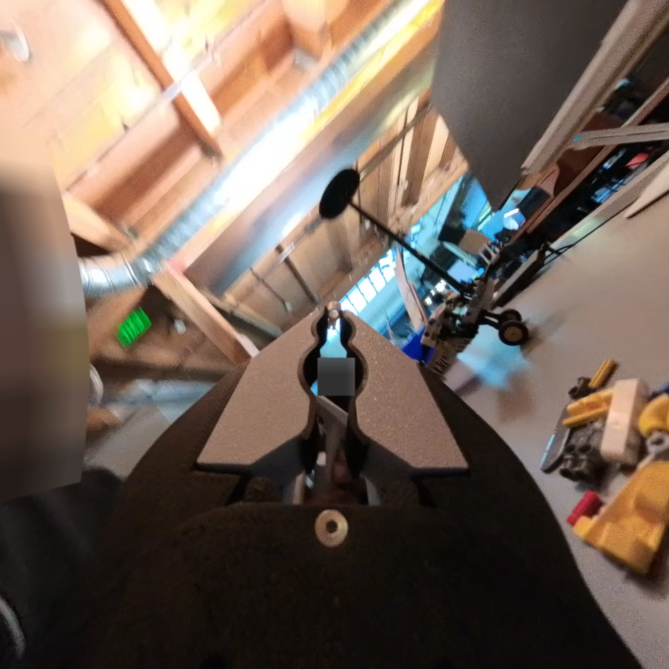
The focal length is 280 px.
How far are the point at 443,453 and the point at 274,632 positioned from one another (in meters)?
0.046

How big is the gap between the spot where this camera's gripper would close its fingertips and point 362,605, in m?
0.124

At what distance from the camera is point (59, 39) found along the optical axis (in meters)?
1.622

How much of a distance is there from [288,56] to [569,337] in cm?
363.7

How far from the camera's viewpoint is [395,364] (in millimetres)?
95

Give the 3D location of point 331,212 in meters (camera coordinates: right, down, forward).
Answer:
(-0.022, -0.917, 2.102)

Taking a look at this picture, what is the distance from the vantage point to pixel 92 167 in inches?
80.54

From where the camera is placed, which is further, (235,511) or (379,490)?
(379,490)

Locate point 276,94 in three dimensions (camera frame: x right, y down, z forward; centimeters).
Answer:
(-55.6, -229.0, 267.5)

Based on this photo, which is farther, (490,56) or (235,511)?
(490,56)

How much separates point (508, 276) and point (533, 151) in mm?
347

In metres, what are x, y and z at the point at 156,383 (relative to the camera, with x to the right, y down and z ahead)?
(-2.711, 0.748, 4.286)

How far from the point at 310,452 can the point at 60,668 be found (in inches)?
2.00

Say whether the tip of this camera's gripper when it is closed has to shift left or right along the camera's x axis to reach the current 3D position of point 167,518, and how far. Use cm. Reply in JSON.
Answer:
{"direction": "left", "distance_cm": 3.3}

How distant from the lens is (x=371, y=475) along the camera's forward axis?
7.3 cm

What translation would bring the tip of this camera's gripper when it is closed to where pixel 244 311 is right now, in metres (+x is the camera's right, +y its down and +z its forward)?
(-1.511, -0.368, 4.555)

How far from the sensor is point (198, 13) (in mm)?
2004

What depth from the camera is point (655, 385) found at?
0.128 meters

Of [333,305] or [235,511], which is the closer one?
[235,511]

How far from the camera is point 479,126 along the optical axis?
0.473m

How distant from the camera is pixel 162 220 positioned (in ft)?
7.073

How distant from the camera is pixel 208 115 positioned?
2133 millimetres

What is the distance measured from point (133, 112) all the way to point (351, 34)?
1.794 metres

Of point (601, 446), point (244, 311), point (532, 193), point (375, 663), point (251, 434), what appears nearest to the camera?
point (375, 663)

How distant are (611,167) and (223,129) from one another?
8.727ft

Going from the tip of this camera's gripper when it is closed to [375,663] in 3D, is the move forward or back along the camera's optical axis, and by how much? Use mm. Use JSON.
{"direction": "back", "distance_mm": 116}

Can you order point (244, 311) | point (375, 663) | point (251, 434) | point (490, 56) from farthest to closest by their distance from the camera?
point (244, 311) > point (490, 56) > point (251, 434) > point (375, 663)
